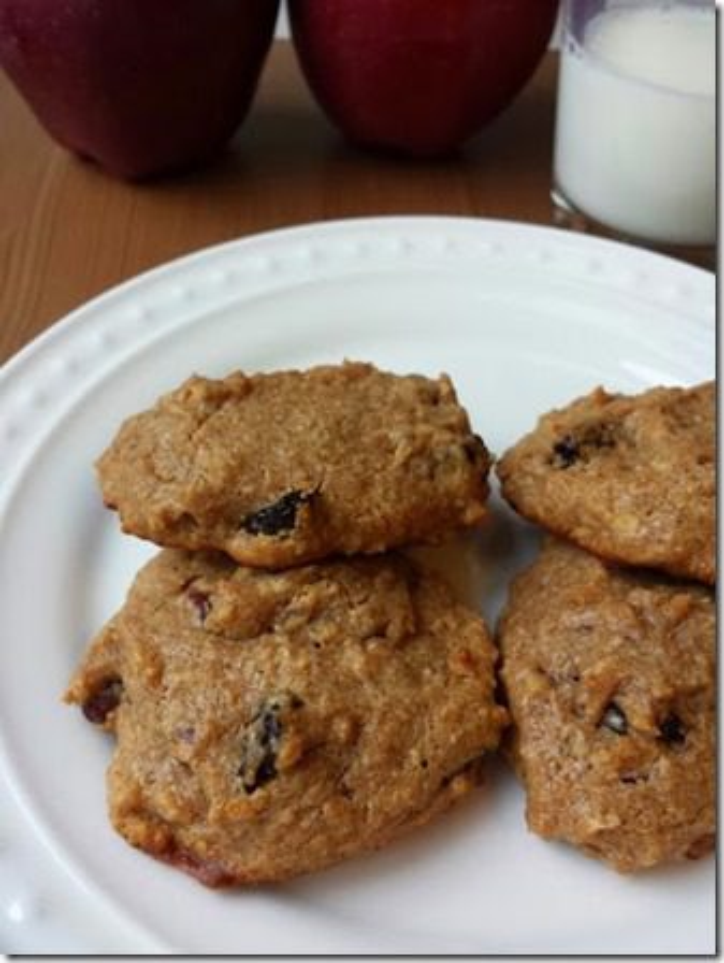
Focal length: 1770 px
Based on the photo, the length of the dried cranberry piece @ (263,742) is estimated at 1.5 centimeters.
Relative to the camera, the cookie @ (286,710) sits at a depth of 27.2 centimeters.
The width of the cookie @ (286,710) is 6.3 centimeters.
